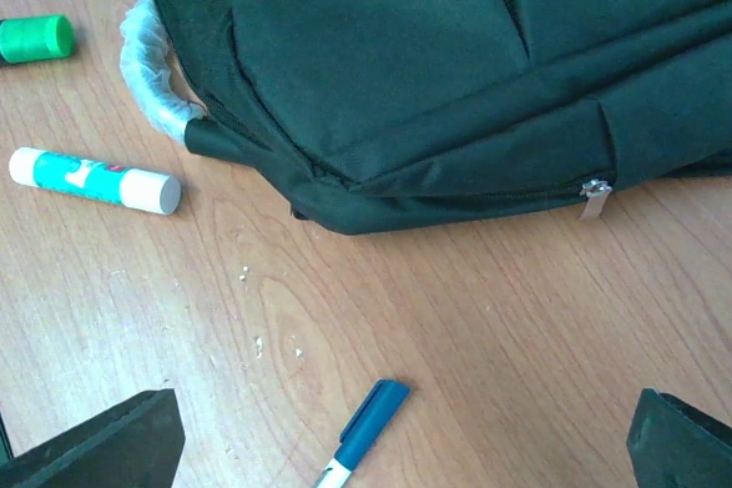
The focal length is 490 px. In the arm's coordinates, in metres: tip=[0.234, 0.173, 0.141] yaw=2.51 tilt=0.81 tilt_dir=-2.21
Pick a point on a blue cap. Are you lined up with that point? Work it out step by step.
Blue cap: pixel (387, 397)
Going straight down, the gripper lands at: (403, 425)
Gap right in the image ≈ -0.007 m
Gap up in the image ≈ 0.012 m
Image right, in the arm's axes = (cos(yaw), sin(yaw)) = (cos(2.51), sin(2.51)) = (-0.807, 0.590)
Image up, in the arm's axes = (-sin(yaw), cos(yaw)) = (-0.590, -0.807)
Move = gap right × image right + gap up × image up = -0.007 × (-0.807, 0.590) + 0.012 × (-0.590, -0.807) = (-0.001, -0.014) m
New position = tip + move = (0.234, 0.173) + (-0.001, -0.014) = (0.233, 0.159) m
Length of the move = √((-0.001)² + (-0.014)²) = 0.014 m
Lined up (within 0.02 m)? 0.014 < 0.02, so yes
